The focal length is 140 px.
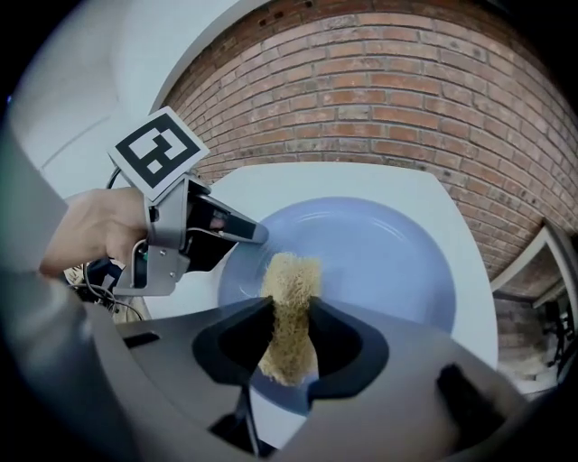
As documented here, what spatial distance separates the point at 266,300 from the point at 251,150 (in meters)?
0.817

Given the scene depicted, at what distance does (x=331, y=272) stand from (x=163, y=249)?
0.177 m

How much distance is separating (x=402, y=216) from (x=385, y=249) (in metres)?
0.054

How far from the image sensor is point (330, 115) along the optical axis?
0.413 metres

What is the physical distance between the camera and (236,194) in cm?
39.9

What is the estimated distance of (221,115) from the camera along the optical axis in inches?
23.47

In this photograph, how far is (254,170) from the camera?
0.553 meters

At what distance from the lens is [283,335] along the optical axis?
0.306ft

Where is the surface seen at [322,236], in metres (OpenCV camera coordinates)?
(0.048, 0.007, 0.198)

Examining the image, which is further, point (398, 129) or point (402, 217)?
point (398, 129)

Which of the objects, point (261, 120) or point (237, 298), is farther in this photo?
point (261, 120)

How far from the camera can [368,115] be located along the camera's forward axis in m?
0.353

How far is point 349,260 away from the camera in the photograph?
6.51 inches

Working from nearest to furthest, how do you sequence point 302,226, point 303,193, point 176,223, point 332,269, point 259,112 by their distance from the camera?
1. point 176,223
2. point 332,269
3. point 302,226
4. point 303,193
5. point 259,112

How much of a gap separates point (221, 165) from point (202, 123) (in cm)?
33.6

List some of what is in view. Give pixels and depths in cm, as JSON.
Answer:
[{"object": "sponge", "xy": [290, 271], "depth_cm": 10.4}]

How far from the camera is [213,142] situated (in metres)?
0.769

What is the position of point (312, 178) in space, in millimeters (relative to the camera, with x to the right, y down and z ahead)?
(66, -157, 380)
